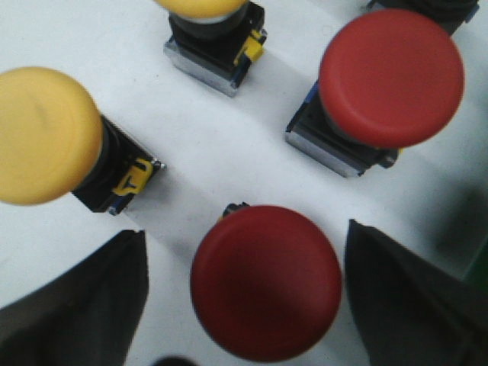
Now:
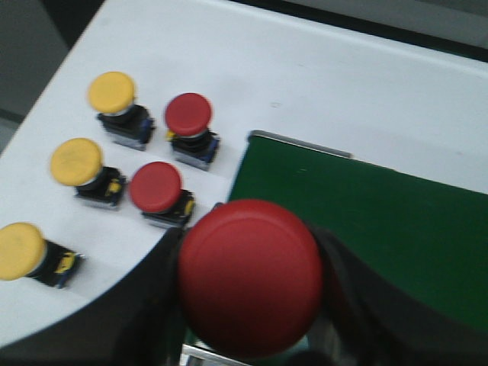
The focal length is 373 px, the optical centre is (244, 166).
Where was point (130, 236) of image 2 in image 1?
[248, 152]
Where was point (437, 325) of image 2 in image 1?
on the gripper
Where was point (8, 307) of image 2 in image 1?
[17, 212]
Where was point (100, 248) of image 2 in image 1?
[190, 157]
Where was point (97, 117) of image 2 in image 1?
out of view
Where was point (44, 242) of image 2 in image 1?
[102, 135]
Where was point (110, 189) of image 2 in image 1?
[245, 51]
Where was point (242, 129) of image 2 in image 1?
out of view
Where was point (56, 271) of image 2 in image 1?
[113, 190]
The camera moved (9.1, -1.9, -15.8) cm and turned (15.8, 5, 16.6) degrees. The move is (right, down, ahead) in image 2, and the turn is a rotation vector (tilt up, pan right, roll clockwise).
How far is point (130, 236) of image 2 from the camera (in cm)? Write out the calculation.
Match in image 1: (248, 152)
Lens distortion: small
Without the rotation = (248, 152) rotated by (-15.8, -5, -16.6) degrees = (226, 260)
Disparity in x = 226 - 130 = 96 px
Pixels from centre = 226 - 244 = -18 px
Depth = (focal length * move right - pixels from centre * move ahead) / disparity = (373 * 9.1 - (-18) * (-15.8)) / 96 = (3394.3 - 284.4) / 96 = 3109.9 / 96 = 32.4 cm
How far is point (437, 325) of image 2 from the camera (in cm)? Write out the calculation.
Match in image 1: it moves with the camera, so can't triangulate
Depth ≈ 6.8 cm
